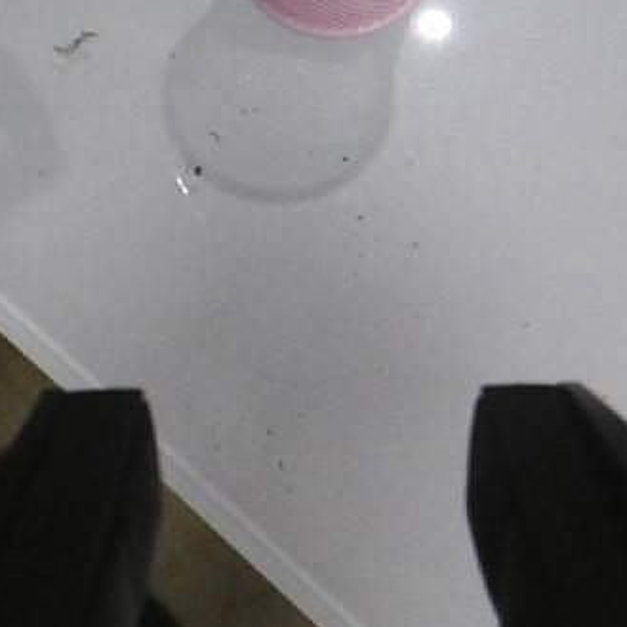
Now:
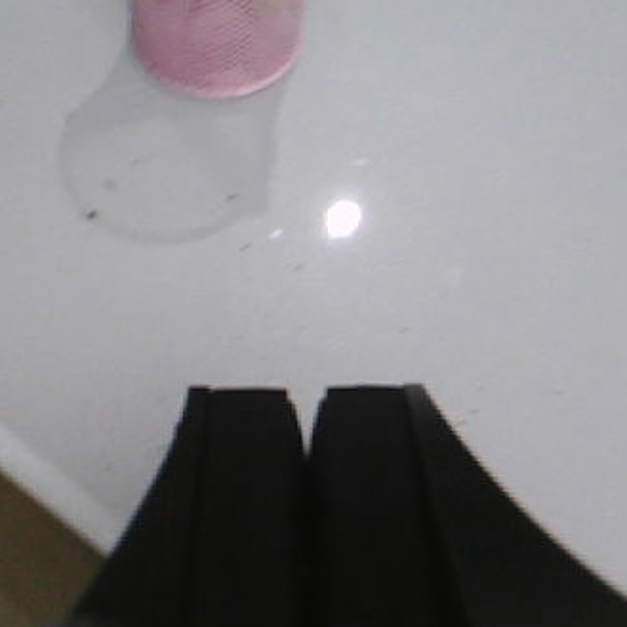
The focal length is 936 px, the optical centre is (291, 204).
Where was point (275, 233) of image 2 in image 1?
[392, 204]
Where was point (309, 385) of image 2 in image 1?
[416, 375]
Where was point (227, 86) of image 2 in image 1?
[344, 23]
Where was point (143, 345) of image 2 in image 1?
[249, 321]
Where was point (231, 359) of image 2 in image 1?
[337, 341]
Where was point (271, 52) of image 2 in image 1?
out of view
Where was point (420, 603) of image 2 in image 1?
on the gripper
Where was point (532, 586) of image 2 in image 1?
on the gripper
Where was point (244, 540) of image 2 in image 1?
on the gripper
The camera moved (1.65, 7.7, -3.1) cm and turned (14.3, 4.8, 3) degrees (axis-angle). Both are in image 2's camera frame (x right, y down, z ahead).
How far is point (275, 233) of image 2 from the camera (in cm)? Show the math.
Match in image 1: (392, 204)
Lens distortion: small
Corrected for the turn = (392, 204) rotated by (-14.3, -4.8, -3) degrees = (321, 438)
Disparity in y = 438 - 233 = 205 px
Pixels from centre = 438 - 204 = 234 px
Depth = (focal length · move down - pixels from centre · move ahead) / disparity = (936 · 7.7 - 234 · (-3.1)) / 205 = (7207.2 - (-725.4)) / 205 = 7932.6 / 205 = 38.7 cm
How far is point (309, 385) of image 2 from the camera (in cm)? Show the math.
Match in image 1: (416, 375)
Lens distortion: small
Corrected for the turn = (416, 375) rotated by (-14.3, -4.8, -3) degrees = (359, 625)
Disparity in y = 625 - 385 = 240 px
Pixels from centre = 625 - 204 = 421 px
Depth = (focal length · move down - pixels from centre · move ahead) / disparity = (936 · 7.7 - 421 · (-3.1)) / 240 = (7207.2 - (-1305.1)) / 240 = 8512.3 / 240 = 35.5 cm
